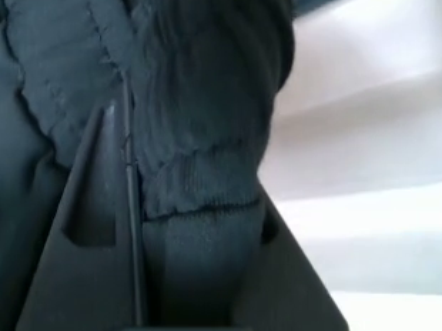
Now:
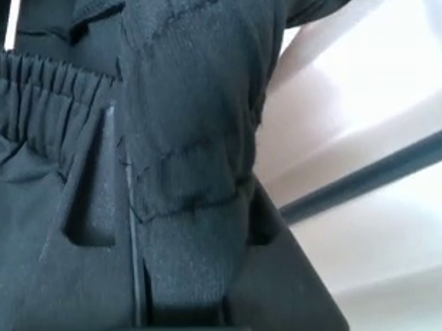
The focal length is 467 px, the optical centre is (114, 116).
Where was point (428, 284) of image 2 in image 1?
[331, 111]
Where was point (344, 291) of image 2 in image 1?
hidden
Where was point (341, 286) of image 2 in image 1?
hidden
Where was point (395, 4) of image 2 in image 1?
out of view
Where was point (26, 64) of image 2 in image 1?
moved
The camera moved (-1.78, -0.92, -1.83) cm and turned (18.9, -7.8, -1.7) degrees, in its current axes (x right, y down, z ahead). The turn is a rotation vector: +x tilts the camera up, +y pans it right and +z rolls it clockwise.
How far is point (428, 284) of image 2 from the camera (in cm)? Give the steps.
Same point in image 1: (331, 111)
Lens distortion: too large to triangulate
Depth ≈ 59.6 cm
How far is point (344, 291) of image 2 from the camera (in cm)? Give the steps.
Same point in image 1: hidden, so can't triangulate
Depth ≈ 71.7 cm
